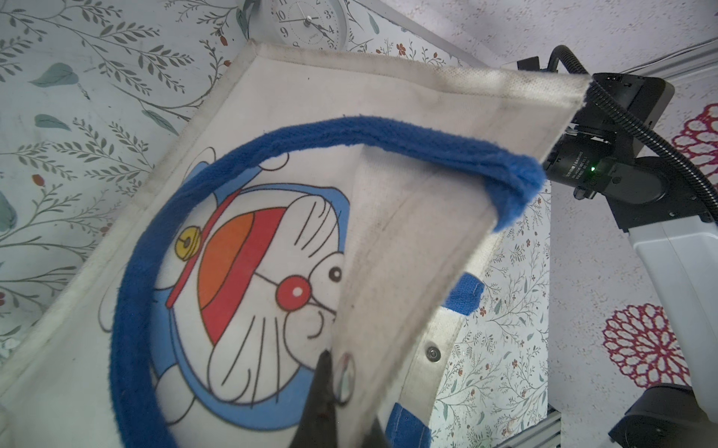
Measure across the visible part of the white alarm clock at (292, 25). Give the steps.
True span ≈ 12.3 cm
Edge pixels: (243, 25), (347, 25)
Span in pixels = 347 − 243 = 104 px
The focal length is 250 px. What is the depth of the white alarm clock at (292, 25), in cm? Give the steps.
Distance from the camera = focal length × true span / span in pixels = 250 × 12.3 / 104 = 29.6 cm
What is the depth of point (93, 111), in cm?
23.4
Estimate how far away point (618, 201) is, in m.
0.268
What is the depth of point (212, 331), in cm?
13.0
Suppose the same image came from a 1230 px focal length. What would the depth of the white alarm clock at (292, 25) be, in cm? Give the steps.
Distance from the camera = focal length × true span / span in pixels = 1230 × 12.3 / 104 = 145.5 cm
